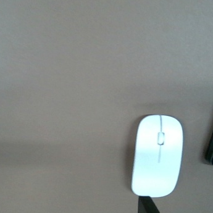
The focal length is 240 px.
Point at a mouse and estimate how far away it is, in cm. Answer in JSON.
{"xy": [158, 164], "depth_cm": 29.6}
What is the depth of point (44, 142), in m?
0.316
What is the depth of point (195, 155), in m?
0.318
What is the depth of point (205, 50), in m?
0.288
